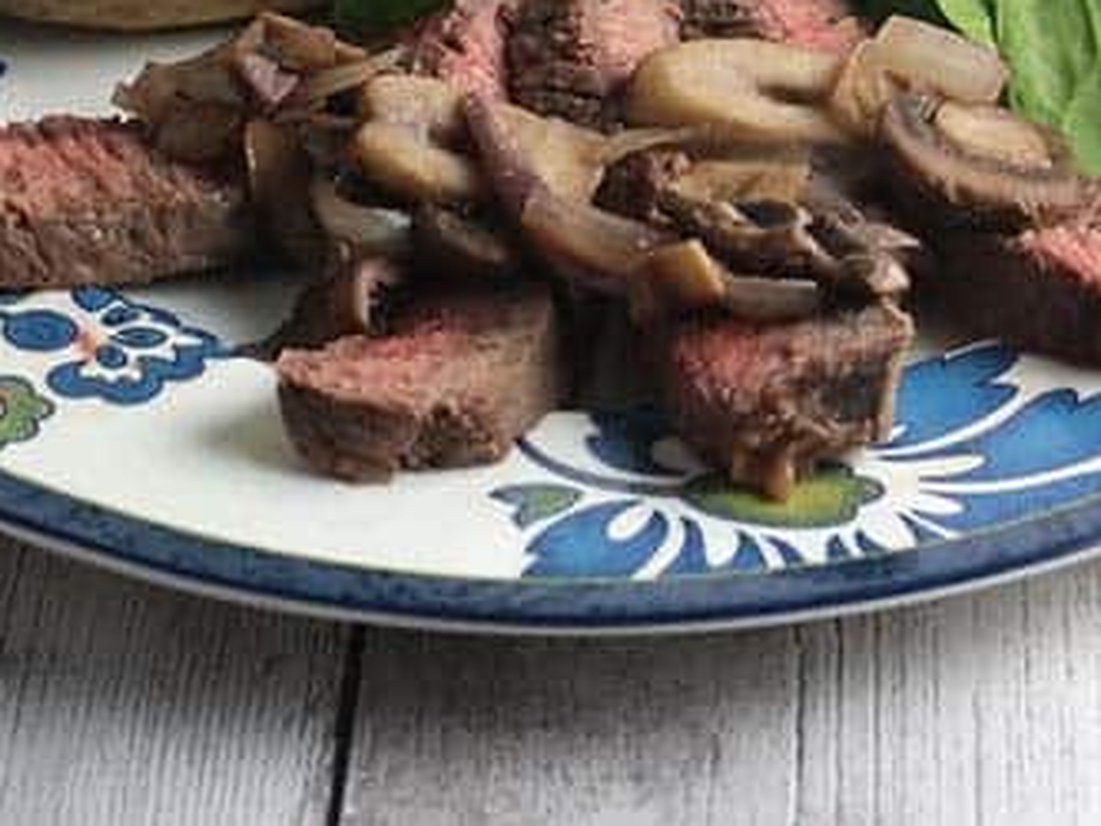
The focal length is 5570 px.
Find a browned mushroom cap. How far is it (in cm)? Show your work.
Pixel: (804, 243)
Endpoints: (668, 217), (910, 267)
Size in the image = √((910 − 668)² + (267 − 217)²) = 247 px
Physical size ≈ 3.3 cm
Depth = focal length × physical size ÷ size in the image = 5570 × 3.3 ÷ 247 = 74.4 cm
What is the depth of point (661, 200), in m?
0.75
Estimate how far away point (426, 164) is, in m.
0.76
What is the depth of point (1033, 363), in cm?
75.6
